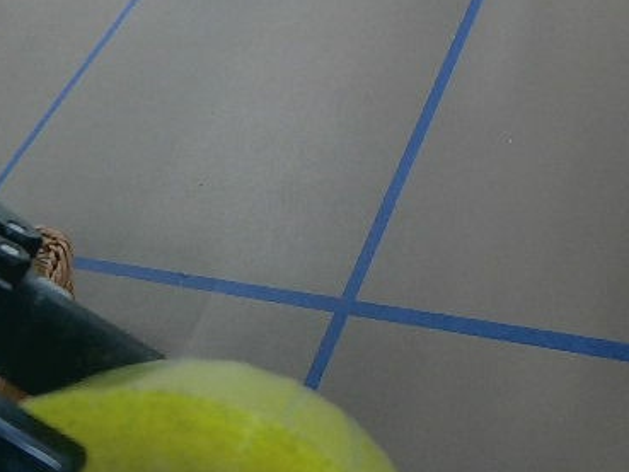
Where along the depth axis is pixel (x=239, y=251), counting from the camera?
0.545 meters.
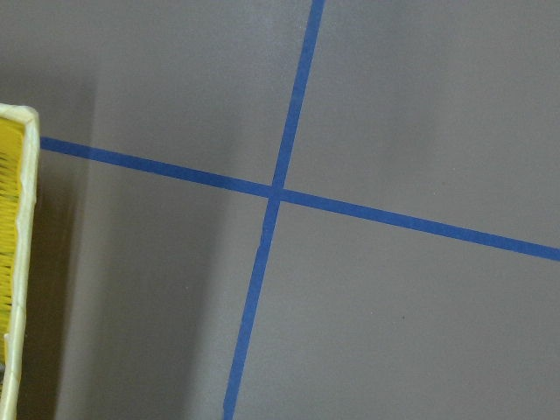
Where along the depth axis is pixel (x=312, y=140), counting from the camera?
0.331 meters.
